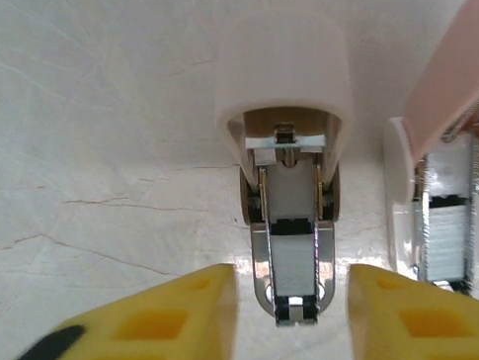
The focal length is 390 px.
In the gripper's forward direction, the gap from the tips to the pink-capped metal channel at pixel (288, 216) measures 0.022 m.
